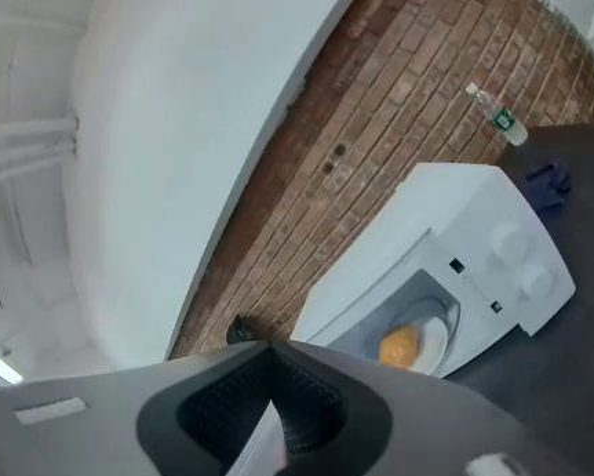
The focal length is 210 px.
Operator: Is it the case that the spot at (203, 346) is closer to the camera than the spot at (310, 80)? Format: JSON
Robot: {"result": false}
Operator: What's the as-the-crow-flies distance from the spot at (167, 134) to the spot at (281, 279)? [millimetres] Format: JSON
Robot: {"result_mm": 802}
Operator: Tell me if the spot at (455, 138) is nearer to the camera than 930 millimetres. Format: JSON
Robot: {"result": true}
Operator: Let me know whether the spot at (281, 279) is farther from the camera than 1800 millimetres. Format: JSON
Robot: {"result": false}
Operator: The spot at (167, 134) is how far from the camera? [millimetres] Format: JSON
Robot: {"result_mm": 698}
